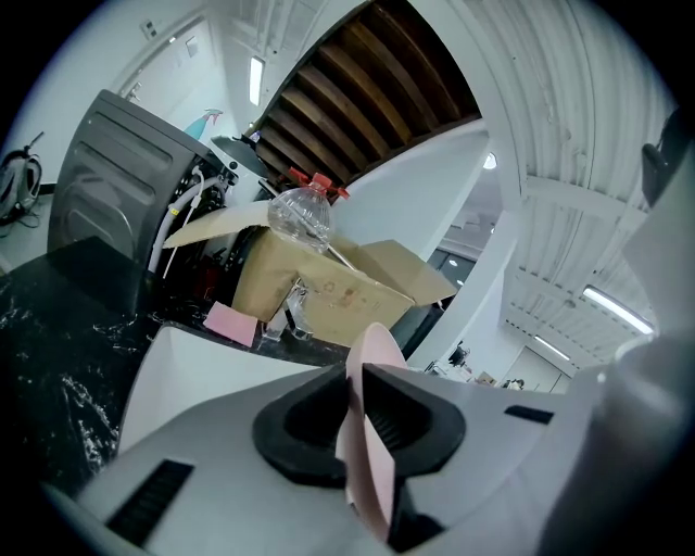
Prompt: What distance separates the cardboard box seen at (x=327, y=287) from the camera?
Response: 16.8 in

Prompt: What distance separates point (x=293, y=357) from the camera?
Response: 14.3 in

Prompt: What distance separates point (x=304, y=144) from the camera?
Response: 57.0 in

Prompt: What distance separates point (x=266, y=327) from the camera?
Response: 14.4 in

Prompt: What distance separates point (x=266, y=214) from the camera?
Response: 14.9 in

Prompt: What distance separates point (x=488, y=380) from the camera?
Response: 147.4 in

